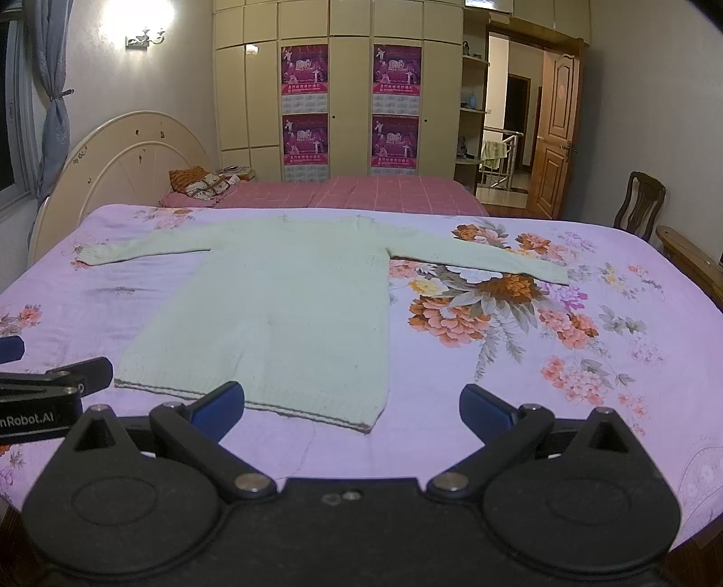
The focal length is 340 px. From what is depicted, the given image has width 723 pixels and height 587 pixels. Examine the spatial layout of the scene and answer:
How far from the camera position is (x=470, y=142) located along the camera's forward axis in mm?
2821

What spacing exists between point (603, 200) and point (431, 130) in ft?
5.353

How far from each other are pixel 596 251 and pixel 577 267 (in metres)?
0.142

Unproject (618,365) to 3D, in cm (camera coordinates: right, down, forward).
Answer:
(38.1, 8.0, 37.4)

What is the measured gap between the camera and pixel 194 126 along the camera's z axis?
2.059m

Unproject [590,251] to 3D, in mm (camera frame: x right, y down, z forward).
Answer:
(568, -141, 662)

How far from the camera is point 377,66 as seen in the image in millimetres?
2144

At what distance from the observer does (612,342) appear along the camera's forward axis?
1.350 feet

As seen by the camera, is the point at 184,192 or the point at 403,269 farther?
the point at 184,192

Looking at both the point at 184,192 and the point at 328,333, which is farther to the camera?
the point at 184,192

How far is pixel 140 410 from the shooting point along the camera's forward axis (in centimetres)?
31.5

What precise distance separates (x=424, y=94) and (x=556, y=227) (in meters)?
2.148

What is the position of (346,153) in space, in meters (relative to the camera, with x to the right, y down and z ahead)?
(-0.086, -1.313, 2.611)

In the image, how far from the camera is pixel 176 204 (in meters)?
1.755

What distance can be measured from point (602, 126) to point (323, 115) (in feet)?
8.042

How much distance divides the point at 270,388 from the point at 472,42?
10.595 ft

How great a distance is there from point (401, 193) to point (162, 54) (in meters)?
1.829

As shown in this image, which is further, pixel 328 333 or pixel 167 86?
pixel 167 86

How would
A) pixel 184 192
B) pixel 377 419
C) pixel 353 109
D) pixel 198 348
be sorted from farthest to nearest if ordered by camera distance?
pixel 353 109 → pixel 184 192 → pixel 198 348 → pixel 377 419

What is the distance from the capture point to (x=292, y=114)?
240.4 cm

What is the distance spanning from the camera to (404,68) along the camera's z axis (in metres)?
2.149

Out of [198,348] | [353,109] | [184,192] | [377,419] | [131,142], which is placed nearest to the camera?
[377,419]

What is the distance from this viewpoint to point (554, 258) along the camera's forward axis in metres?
0.628
